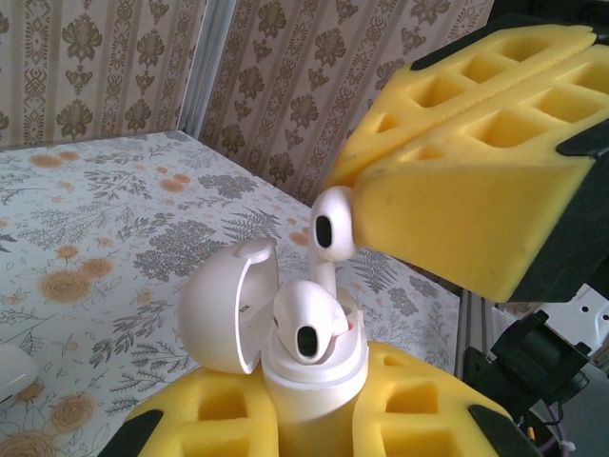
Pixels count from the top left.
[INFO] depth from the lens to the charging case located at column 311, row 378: 64 millimetres
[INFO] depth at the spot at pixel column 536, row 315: 413 millimetres
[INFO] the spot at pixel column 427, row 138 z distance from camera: 72 millimetres
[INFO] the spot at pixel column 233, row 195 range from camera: 696 millimetres
